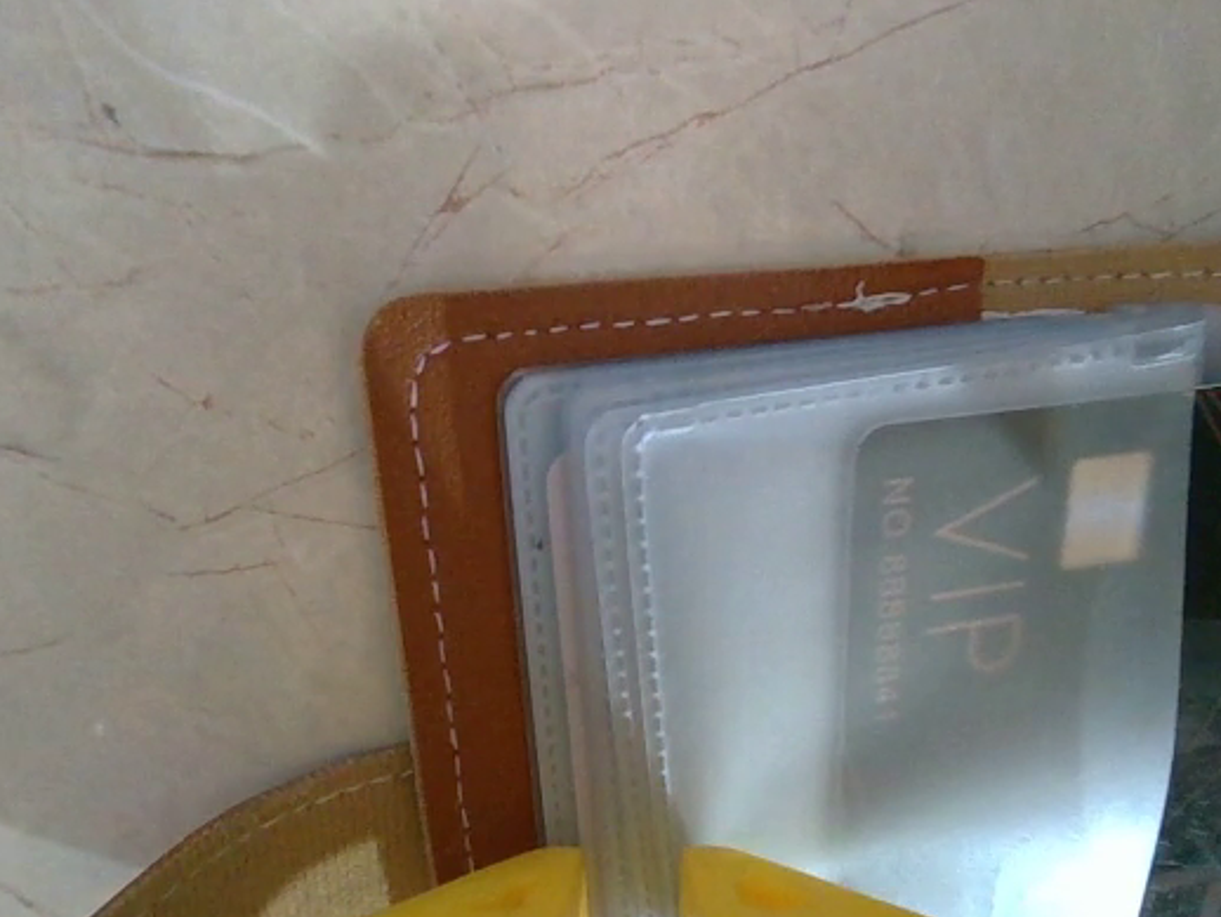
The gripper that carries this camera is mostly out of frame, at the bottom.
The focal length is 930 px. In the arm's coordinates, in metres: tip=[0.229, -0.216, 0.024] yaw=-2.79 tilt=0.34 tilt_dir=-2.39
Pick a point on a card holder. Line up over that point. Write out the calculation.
Card holder: at (474, 590)
Going straight down, the gripper lands at: (630, 895)
Error right in the image ≈ -0.012 m
Error up in the image ≈ 0.033 m
Image right, in the arm's axes = (cos(yaw), sin(yaw)) = (cos(-2.79), sin(-2.79)) = (-0.939, -0.344)
Image up, in the arm's axes = (-sin(yaw), cos(yaw)) = (0.344, -0.939)
Move = error right × image right + error up × image up = -0.012 × (-0.939, -0.344) + 0.033 × (0.344, -0.939) = (0.023, -0.027) m
Target = tip + move = (0.229, -0.216) + (0.023, -0.027) = (0.252, -0.243) m
Length of the move = √(0.023² + (-0.027)²) = 0.035 m
Lined up before moving (within 0.02 m)? 0.035 ≥ 0.02, so no
